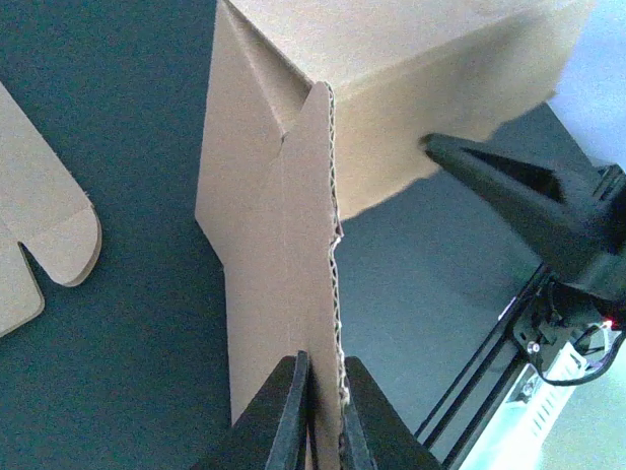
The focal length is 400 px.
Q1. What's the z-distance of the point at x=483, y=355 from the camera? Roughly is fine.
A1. About 0.46 m from the camera.

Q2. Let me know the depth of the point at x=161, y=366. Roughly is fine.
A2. It's 0.33 m away.

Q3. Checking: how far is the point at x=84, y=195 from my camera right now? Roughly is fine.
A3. The camera is 0.34 m from the point at x=84, y=195.

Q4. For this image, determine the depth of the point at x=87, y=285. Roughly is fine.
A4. The point at x=87, y=285 sits about 0.33 m away.

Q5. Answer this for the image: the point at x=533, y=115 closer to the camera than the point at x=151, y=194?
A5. no

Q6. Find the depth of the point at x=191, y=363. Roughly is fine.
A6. 0.34 m from the camera.

